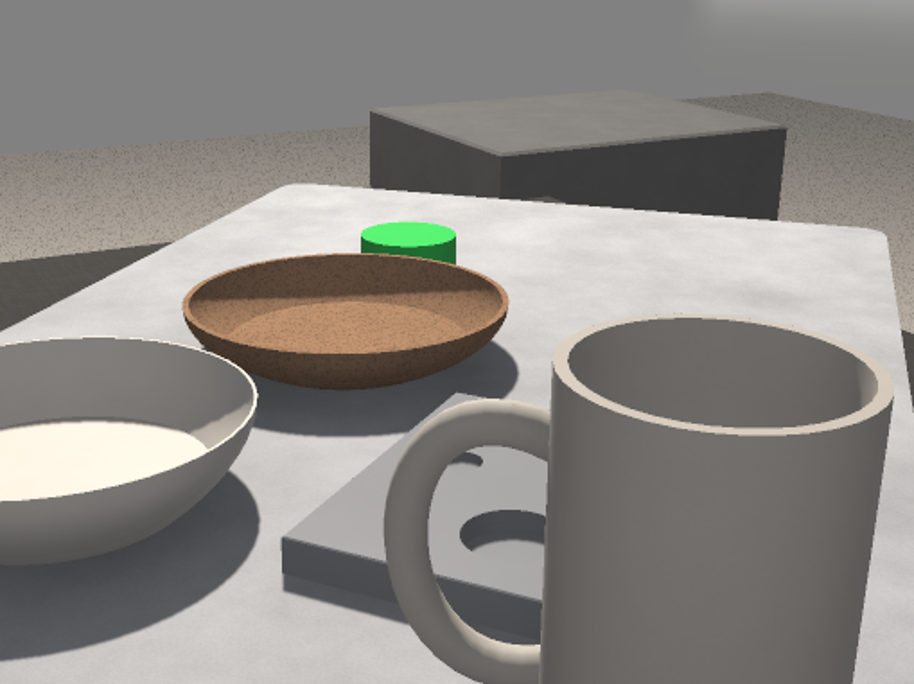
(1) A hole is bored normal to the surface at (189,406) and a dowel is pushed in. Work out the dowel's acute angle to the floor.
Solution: 38°
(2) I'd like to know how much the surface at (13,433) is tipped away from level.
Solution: 1°
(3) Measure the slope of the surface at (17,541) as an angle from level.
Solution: 55°
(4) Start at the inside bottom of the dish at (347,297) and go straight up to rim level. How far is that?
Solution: 1.9 centimetres
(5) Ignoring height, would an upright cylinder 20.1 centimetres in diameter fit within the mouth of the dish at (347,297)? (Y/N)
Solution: N
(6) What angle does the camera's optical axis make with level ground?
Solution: 20°
